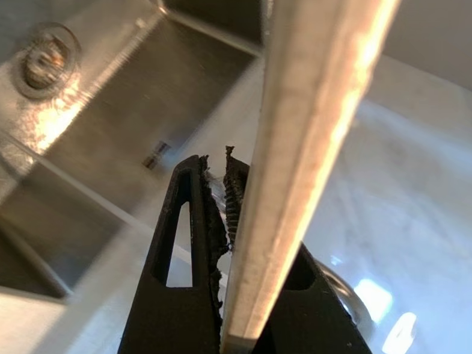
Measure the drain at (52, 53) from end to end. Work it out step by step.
Actual size ≈ 11.6 cm
Endpoints: (19, 92), (71, 32)
Size in the image = √((71 − 19)² + (92 − 32)²) = 79 px
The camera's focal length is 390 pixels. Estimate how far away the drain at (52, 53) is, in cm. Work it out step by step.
Distance from the camera = focal length × actual size / size in the image = 390 × 11.6 / 79 = 57.3 cm
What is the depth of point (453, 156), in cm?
62.2
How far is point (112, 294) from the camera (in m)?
0.619
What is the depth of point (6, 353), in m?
0.468
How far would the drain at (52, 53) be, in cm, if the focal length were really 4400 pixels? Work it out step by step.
Distance from the camera = focal length × actual size / size in the image = 4400 × 11.6 / 79 = 646.1 cm
